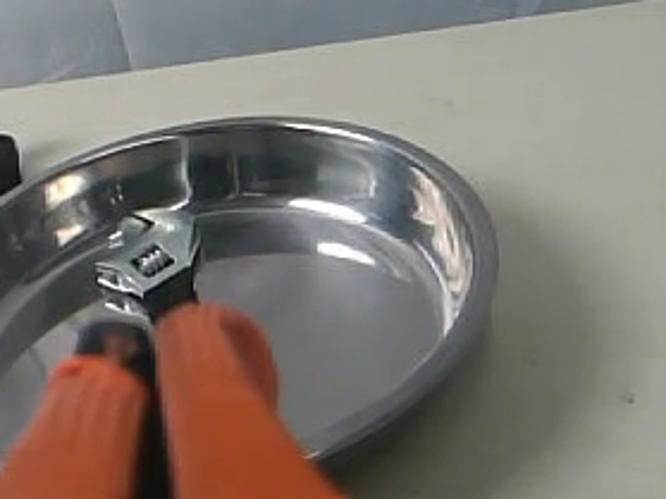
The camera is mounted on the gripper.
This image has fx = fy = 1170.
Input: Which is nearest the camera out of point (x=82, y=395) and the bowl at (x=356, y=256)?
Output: It looks like point (x=82, y=395) is nearer.
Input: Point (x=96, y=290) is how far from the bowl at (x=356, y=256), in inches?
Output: Approximately 4.7 in.
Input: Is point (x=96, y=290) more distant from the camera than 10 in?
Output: Yes
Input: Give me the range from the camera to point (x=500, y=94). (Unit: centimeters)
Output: Looks like 61.9 cm.
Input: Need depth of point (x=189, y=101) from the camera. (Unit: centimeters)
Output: I'd say 67.8 cm.
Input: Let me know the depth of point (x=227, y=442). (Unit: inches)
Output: Its depth is about 3.7 in.
